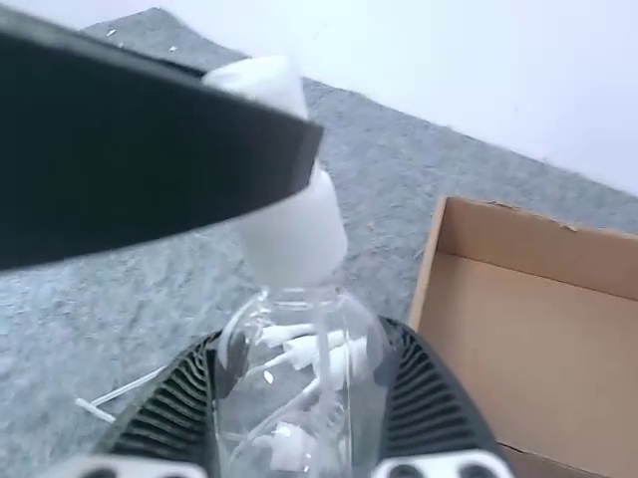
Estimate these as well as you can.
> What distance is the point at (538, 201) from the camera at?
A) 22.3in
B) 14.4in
B
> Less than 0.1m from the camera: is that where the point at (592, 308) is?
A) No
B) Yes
A
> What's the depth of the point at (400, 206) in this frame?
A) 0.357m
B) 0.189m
A
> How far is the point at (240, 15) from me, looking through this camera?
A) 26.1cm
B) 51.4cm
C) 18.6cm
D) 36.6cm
B
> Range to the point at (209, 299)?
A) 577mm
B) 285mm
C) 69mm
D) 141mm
B
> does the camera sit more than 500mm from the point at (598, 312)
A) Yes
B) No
B
